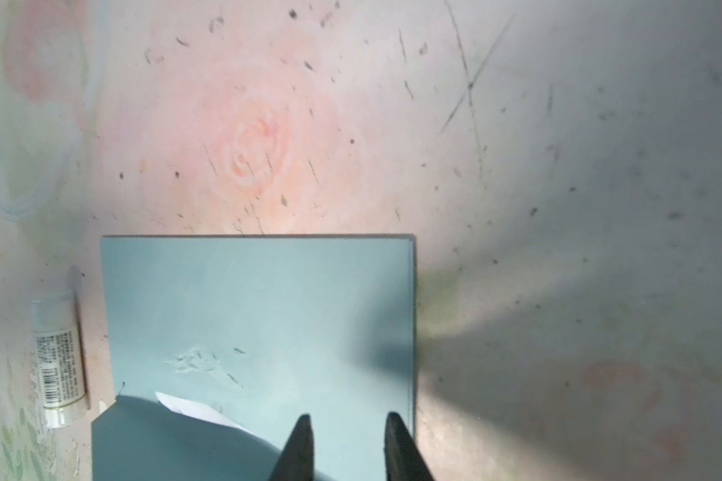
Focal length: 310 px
The gripper lines up with the translucent white cap located at [62, 416] by moving to the left.
Decreasing the gripper's distance from the white glue stick located at [53, 310] requires a lateral move to the left.
Along the image's vertical axis, the white glue stick located at [53, 310] is displaced from the translucent white cap located at [62, 416] in this direction: up.
